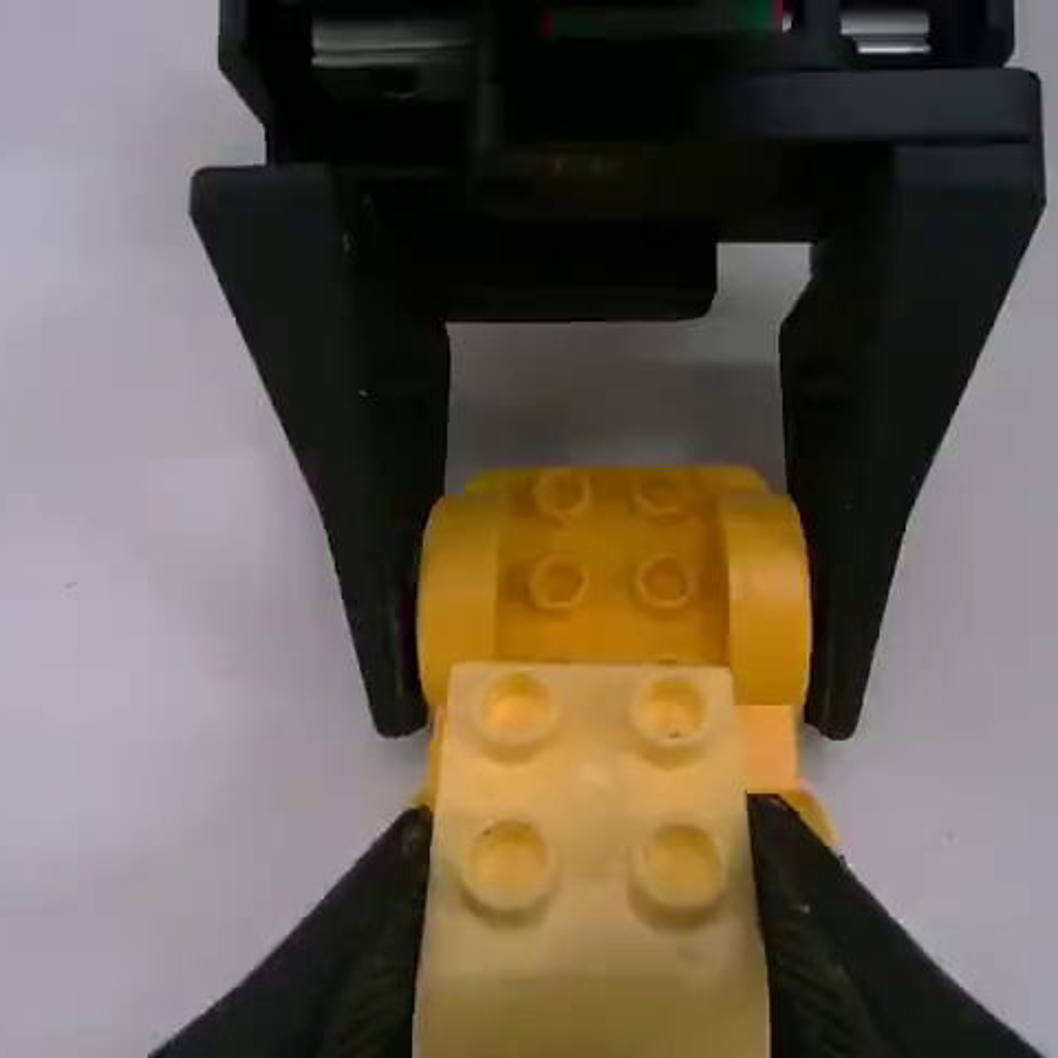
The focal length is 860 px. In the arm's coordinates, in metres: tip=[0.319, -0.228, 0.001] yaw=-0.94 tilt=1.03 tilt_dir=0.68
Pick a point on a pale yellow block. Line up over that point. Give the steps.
Pale yellow block: pixel (591, 847)
Going straight down, the gripper lands at: (594, 849)
Gap right in the picture ≈ 0.000 m
Gap up in the picture ≈ -0.003 m
Picture right, in the arm's axes = (cos(yaw), sin(yaw)) = (cos(-0.94), sin(-0.94)) = (0.590, -0.808)
Picture up, in the arm's axes = (-sin(yaw), cos(yaw)) = (0.808, 0.590)
Move = gap right · picture right + gap up · picture up = 0.000 · (0.590, -0.808) + (-0.003) · (0.808, 0.590) = (-0.002, -0.002) m
Target = tip + move = (0.319, -0.228) + (-0.002, -0.002) = (0.317, -0.230) m
Distance to move = √((-0.002)² + (-0.002)²) = 0.003 m
Lined up already (within 0.02 m)? 0.003 < 0.02, so yes
